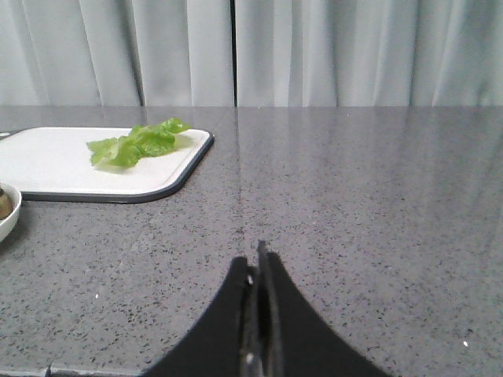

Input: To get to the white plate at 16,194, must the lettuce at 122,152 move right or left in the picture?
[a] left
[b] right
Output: a
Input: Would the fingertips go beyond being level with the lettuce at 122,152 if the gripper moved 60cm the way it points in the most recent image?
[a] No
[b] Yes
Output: b
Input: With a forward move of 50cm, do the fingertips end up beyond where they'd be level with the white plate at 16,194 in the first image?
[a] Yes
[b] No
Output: a
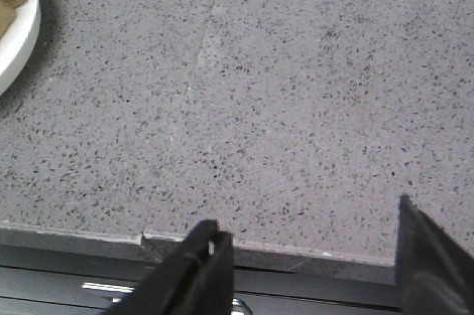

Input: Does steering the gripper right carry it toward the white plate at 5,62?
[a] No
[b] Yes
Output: a
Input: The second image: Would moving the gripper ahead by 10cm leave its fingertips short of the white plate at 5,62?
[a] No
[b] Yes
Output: b
